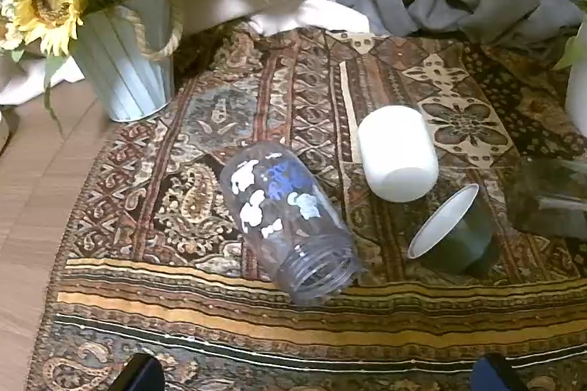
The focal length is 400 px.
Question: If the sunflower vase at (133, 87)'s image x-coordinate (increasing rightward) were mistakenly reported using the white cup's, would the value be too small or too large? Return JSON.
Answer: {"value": "too large"}

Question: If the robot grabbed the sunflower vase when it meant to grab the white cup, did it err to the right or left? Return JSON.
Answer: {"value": "left"}

